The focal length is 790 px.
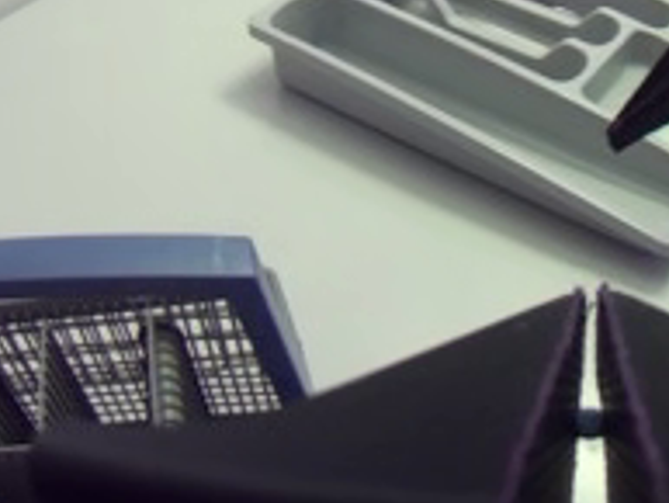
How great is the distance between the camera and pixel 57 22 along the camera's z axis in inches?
27.93

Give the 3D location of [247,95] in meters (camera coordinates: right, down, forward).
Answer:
(-0.072, -0.120, 0.621)

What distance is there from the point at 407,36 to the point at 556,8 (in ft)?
0.617

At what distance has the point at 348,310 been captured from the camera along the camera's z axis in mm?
473

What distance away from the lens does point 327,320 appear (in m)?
0.469

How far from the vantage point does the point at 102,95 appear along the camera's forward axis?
0.627 metres

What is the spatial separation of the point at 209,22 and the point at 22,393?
1.434ft

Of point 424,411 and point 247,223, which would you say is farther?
point 247,223

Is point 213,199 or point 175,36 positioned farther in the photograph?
point 175,36

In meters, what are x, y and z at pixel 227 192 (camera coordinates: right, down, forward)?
(-0.075, -0.038, 0.545)

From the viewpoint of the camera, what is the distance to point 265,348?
24.6 centimetres

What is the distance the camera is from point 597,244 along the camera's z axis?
1.622ft

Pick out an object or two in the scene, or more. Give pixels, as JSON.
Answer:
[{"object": "organizer", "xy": [490, 36]}]

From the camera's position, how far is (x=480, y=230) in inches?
20.06

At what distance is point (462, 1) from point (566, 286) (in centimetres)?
33.0

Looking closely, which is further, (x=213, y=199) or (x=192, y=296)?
(x=213, y=199)

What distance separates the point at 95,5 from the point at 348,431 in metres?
0.755

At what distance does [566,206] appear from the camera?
1.636 ft
